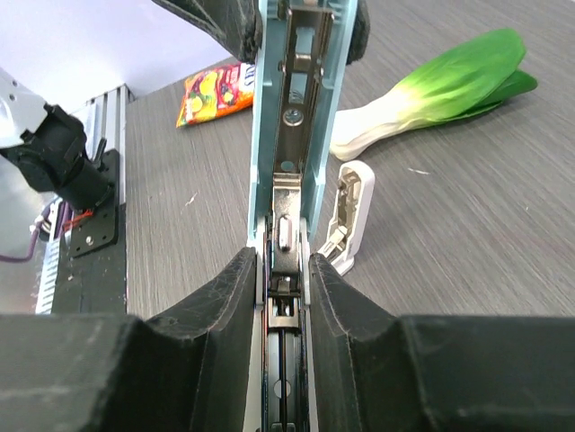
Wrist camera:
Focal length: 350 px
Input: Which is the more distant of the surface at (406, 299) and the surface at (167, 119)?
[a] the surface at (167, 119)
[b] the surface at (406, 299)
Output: [a]
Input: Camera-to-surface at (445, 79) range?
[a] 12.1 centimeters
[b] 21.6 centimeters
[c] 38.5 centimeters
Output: [c]
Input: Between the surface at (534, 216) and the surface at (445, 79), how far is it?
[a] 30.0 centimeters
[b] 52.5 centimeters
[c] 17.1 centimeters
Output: [c]
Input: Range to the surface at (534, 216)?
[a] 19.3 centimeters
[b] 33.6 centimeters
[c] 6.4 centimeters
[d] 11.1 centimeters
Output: [b]
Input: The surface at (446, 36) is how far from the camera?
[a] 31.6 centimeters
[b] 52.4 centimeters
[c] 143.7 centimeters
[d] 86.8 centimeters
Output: [b]
